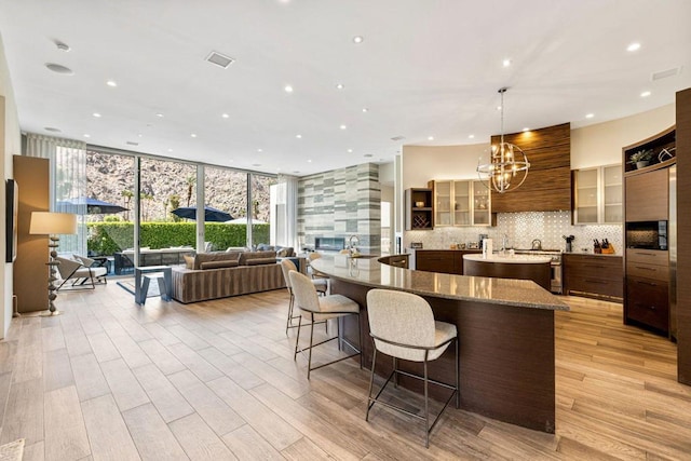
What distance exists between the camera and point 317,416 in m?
2.21

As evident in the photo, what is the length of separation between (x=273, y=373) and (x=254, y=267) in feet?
11.6

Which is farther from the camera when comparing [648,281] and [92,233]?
[92,233]

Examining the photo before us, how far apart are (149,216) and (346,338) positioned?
7.75 metres

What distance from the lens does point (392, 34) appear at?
3.20 m

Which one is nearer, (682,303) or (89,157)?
(682,303)

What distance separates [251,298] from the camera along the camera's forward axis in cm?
580

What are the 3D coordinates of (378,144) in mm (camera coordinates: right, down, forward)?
(777, -2037, 7383)

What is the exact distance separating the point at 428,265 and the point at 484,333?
190 inches

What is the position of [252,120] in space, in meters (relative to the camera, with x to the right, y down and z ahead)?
(-1.72, -2.03, 5.76)

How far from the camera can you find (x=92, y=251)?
7910 mm

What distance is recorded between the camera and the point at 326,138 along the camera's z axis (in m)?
6.95

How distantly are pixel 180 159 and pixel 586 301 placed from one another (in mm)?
9986

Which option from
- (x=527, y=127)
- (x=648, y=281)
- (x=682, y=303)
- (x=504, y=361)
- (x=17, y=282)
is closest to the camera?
(x=504, y=361)

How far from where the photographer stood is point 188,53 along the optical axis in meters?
3.57

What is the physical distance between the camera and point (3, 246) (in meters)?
3.61

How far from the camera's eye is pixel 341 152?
8.24 m

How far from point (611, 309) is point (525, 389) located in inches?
165

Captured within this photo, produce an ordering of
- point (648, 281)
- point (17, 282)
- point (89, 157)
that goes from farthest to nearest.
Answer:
point (89, 157) → point (17, 282) → point (648, 281)

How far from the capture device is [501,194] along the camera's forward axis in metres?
6.45

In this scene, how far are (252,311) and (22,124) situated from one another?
6009 millimetres

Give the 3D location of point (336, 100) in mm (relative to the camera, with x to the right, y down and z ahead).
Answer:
(-144, -2029, 4902)

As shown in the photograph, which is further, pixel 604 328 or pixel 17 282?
pixel 17 282
